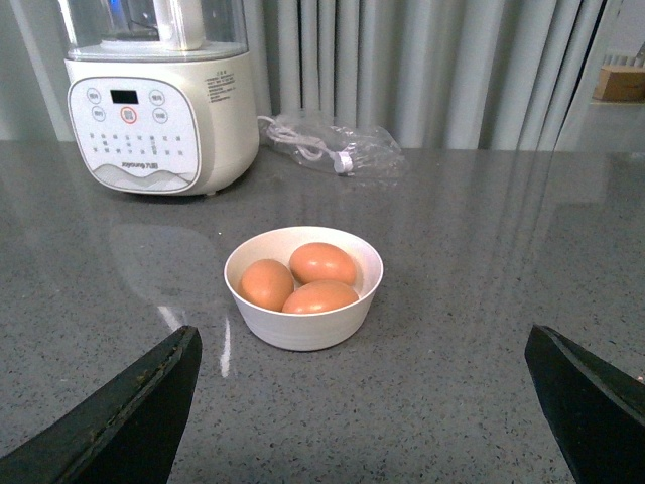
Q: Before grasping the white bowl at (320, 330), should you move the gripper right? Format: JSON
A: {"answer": false}
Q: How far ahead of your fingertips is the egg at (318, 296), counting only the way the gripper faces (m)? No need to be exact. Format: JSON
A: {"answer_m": 0.15}
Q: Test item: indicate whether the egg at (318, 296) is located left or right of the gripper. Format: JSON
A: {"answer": "left"}
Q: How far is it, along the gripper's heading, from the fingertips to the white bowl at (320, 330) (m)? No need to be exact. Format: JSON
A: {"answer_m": 0.13}
